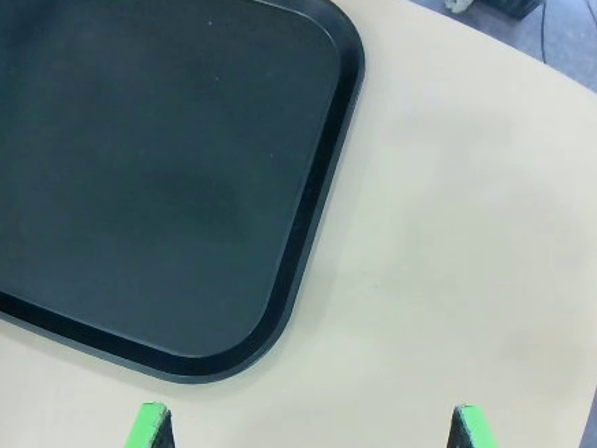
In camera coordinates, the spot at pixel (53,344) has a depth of 271 mm.
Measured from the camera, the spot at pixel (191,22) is 317 mm away.
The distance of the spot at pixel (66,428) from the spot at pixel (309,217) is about 199 mm.
